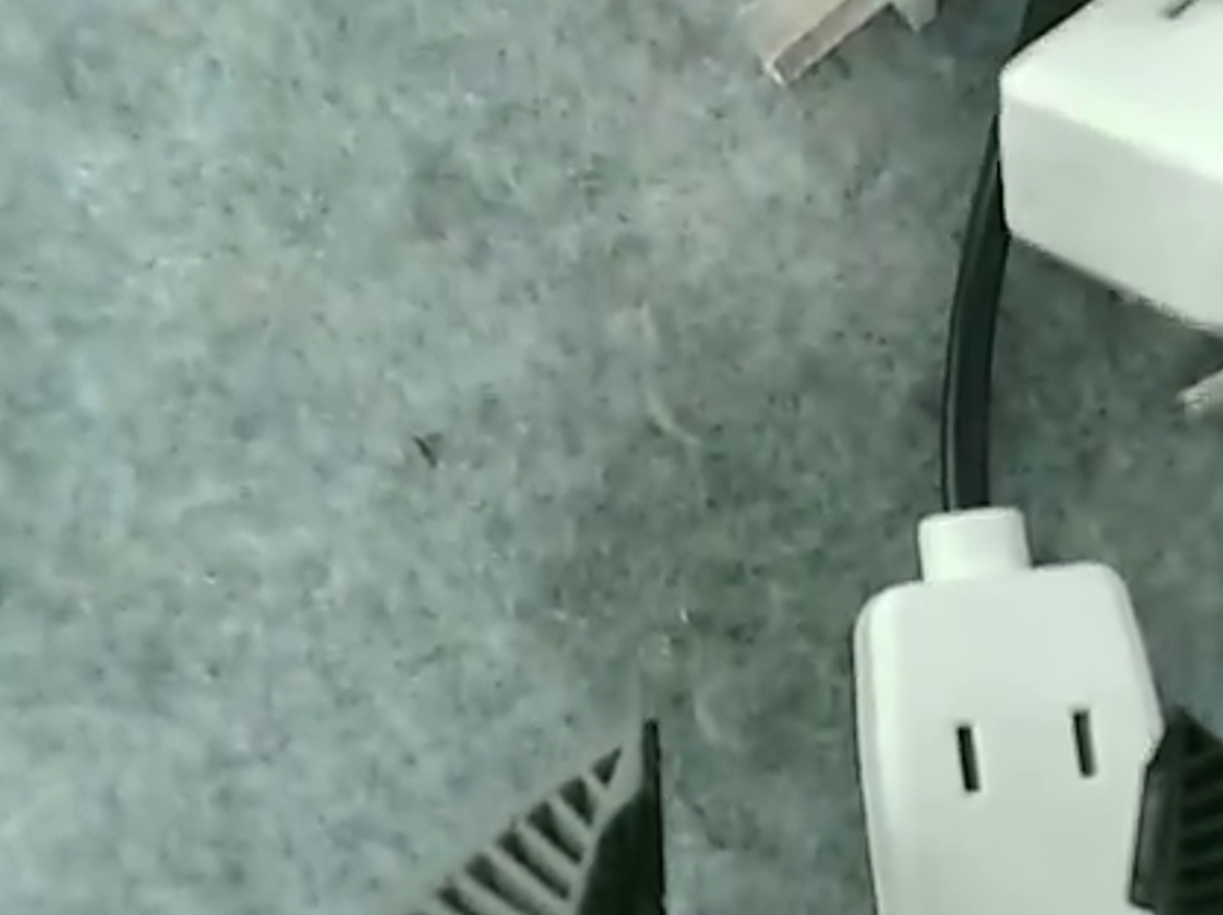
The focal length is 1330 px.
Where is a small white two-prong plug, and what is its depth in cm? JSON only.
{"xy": [1007, 714], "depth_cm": 11.6}
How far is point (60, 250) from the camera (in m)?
0.115
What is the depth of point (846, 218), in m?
0.123
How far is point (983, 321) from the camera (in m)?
0.122
